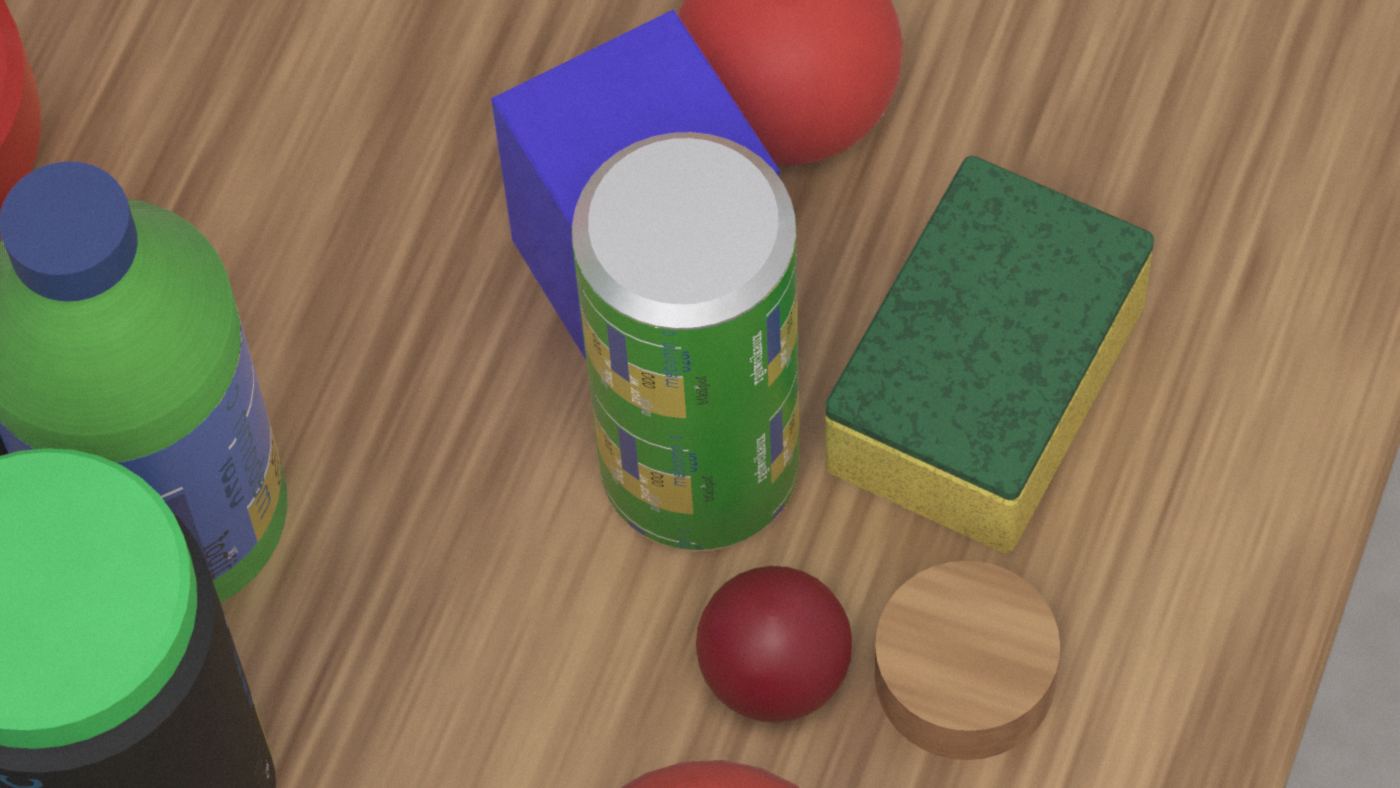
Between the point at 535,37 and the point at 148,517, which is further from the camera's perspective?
the point at 535,37

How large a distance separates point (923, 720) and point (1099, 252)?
0.438 ft

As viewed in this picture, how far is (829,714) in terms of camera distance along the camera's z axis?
1030mm

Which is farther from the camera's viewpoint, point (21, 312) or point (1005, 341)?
point (1005, 341)

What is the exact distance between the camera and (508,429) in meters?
1.070

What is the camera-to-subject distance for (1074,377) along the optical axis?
1.028 meters

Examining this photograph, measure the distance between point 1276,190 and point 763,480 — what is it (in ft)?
0.580

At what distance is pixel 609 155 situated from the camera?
3.339 feet

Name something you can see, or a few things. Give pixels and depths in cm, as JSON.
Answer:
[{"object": "cylinder", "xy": [966, 660], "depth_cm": 101.4}, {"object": "bottle", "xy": [136, 359], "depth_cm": 94.3}]

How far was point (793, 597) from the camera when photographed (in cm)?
100.3

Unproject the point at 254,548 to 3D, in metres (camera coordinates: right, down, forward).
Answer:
(-0.116, 0.040, 1.041)

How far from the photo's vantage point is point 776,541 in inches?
41.44

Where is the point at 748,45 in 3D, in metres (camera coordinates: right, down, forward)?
(0.013, -0.092, 1.058)

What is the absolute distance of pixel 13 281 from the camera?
94.0cm

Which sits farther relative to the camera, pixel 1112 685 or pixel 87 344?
pixel 1112 685

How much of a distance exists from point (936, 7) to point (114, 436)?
11.58 inches

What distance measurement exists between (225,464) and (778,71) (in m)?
0.184

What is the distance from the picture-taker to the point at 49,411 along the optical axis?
37.34 inches
